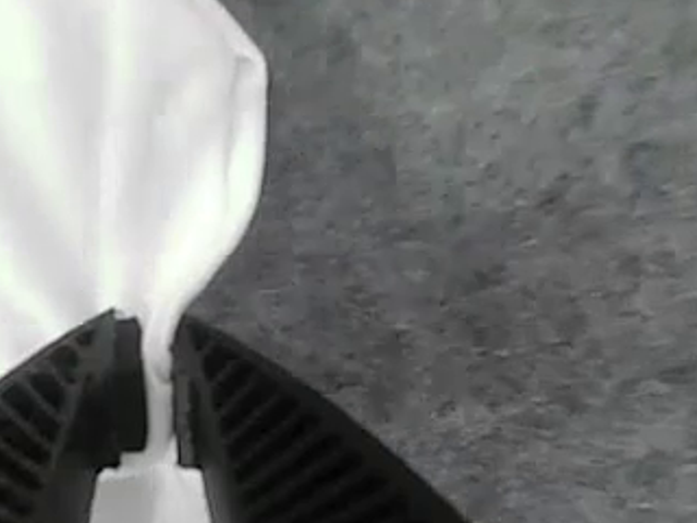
The distance between the lens and point column 434, row 251 is 15.5 centimeters.
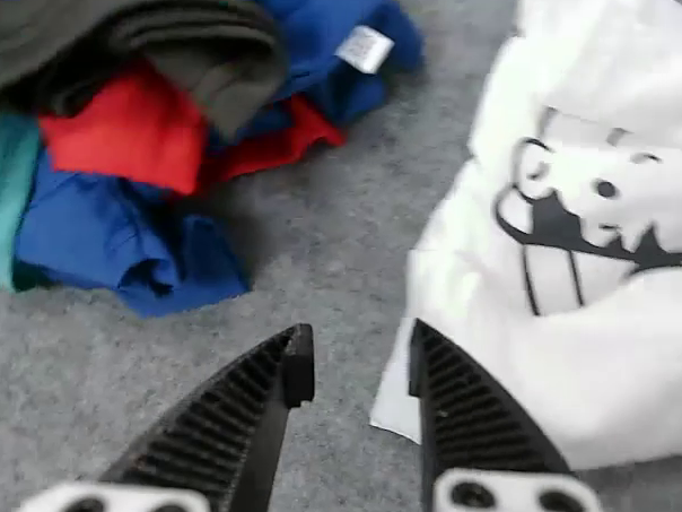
The distance between the lens and point column 35, row 440 is 22.5 centimeters.
